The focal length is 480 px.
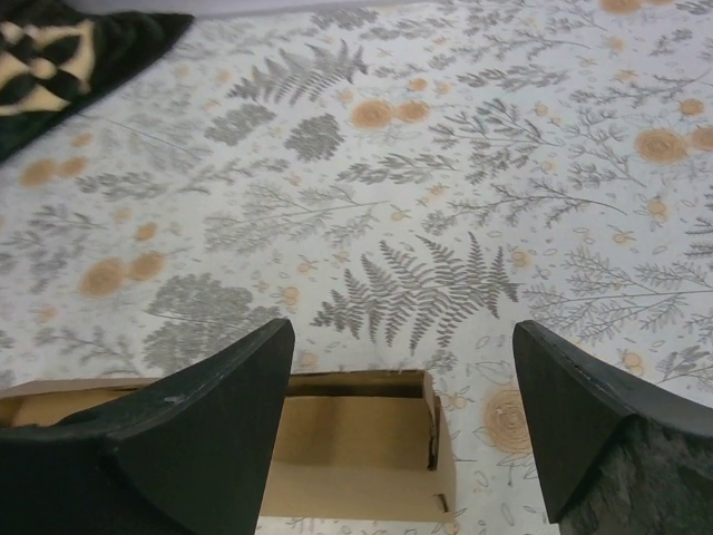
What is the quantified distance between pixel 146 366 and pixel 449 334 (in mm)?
236

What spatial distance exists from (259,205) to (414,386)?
30.4cm

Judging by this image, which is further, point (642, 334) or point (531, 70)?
point (531, 70)

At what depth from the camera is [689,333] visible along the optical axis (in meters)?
0.305

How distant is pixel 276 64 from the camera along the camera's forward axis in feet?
1.802

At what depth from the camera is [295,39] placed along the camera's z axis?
56.5cm

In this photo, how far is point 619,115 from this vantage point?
0.410m

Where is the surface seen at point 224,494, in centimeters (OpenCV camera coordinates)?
(-2.6, 4.6, 9.9)

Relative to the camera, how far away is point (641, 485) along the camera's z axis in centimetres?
6.6

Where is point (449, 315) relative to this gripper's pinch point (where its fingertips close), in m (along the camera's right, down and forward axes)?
(0.055, 0.016, 0.204)

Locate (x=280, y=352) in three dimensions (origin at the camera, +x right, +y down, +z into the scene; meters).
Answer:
(-0.021, 0.024, 0.140)

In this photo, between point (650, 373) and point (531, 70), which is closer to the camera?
point (650, 373)

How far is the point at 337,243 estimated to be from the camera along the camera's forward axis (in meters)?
0.408

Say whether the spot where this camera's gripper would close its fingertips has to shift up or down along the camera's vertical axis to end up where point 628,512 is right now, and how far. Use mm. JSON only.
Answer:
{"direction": "down", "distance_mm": 18}

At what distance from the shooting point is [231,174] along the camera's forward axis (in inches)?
18.75

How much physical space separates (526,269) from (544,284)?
18 millimetres

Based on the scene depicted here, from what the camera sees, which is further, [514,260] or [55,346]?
[55,346]

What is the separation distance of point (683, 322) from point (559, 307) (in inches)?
3.26

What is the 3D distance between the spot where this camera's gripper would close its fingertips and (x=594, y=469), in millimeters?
73

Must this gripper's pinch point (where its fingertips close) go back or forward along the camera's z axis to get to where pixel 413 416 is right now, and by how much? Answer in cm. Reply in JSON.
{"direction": "forward", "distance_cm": 3.2}

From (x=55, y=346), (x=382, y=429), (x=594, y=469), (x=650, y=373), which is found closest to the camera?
(x=594, y=469)

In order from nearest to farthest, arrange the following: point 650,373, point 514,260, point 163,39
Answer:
point 650,373 → point 514,260 → point 163,39

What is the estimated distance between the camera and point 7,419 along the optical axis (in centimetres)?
22.4

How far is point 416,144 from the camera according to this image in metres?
0.444

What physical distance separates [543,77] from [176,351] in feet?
1.352

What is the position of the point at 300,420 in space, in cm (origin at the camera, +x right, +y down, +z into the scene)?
(-2.2, 6.0, 19.1)

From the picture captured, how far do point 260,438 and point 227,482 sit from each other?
20 mm
